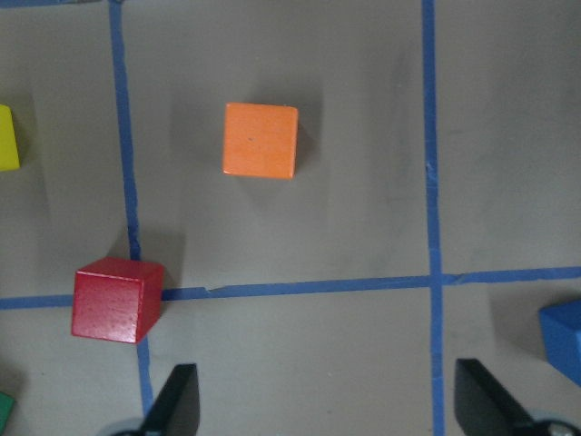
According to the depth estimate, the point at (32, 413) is 14.1 in from the camera.
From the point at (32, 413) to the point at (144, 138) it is 10.0 in.
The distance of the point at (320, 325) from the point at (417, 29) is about 9.8 in.
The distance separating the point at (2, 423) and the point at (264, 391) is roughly 8.7 in.
